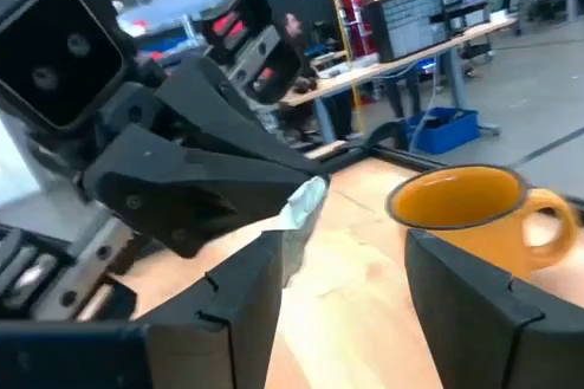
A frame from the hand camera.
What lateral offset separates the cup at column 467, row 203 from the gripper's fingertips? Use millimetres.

140 mm right.

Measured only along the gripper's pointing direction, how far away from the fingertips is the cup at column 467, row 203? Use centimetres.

23.0 cm.

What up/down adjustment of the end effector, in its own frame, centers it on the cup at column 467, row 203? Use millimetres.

93 mm down.

